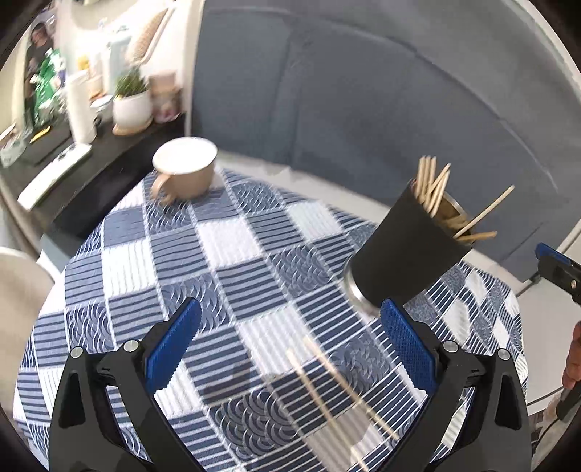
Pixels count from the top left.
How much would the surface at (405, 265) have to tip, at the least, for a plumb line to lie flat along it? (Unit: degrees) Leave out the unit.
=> 0
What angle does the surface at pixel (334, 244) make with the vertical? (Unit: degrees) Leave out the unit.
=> 90
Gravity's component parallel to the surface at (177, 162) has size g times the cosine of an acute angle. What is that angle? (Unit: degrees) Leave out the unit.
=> 86
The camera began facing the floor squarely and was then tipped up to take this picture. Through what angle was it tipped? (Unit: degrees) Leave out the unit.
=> 43
